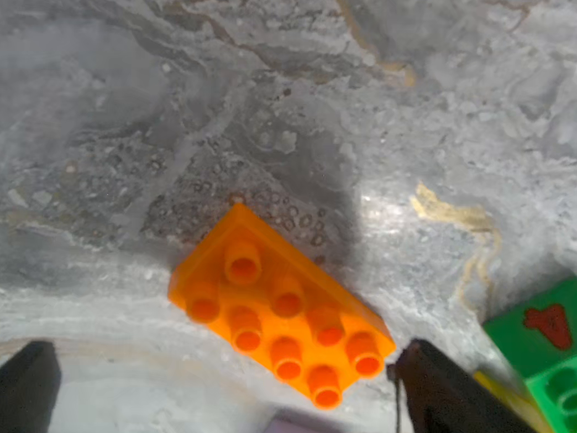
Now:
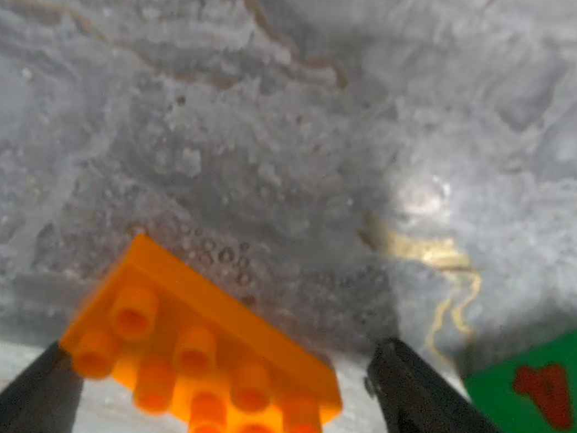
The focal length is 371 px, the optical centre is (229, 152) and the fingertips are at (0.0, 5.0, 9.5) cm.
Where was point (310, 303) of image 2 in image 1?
[369, 261]
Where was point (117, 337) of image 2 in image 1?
[226, 284]
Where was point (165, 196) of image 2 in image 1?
[263, 170]
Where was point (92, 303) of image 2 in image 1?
[201, 258]
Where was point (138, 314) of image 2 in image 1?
[250, 262]
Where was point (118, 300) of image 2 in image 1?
[230, 252]
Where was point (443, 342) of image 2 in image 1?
[469, 292]
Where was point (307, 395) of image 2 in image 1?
[368, 334]
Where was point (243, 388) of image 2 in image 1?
[320, 327]
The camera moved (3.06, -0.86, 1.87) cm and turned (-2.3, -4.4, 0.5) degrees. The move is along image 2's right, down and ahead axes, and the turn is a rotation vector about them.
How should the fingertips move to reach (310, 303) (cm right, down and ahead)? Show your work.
Match in image 1: (369, 261)
Lens distortion: small
Corrected for the turn = (369, 261) rotated by (2.3, 4.4, -0.5) degrees = (402, 247)
Disparity in x = 402 - 310 = 92 px
Pixels from centre = 402 - 229 = 173 px
Depth = (focal length · move right - pixels from centre · move ahead) / disparity = (371 · 3.06 - 173 · 1.87) / 92 = (1135.26 - 323.51) / 92 = 811.75 / 92 = 8.8 cm
Right of the camera ≈ 1.9 cm
Down from the camera ≈ 3.4 cm
Offset = (right, down, depth) - fingertips = (1.9, 3.4, 8.8) - (0.0, 5.0, 9.5) = (1.9, -1.6, -0.7) cm
Between the fingers? maybe
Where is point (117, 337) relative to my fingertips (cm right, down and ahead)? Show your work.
Match in image 1: (226, 284)
Lens distortion: small
Corrected for the turn = (226, 284) rotated by (2.3, 4.4, -0.5) degrees = (255, 268)
Disparity in x = 255 - 117 = 138 px
Pixels from centre = 255 - 229 = 26 px
Depth = (focal length · move right - pixels from centre · move ahead) / disparity = (371 · 3.06 - 26 · 1.87) / 138 = (1135.26 - 48.62) / 138 = 1086.64 / 138 = 7.9 cm
Right of the camera ≈ -2.4 cm
Down from the camera ≈ 3.7 cm
Offset = (right, down, depth) - fingertips = (-2.4, 3.7, 7.9) - (0.0, 5.0, 9.5) = (-2.4, -1.3, -1.6) cm
Between the fingers? no
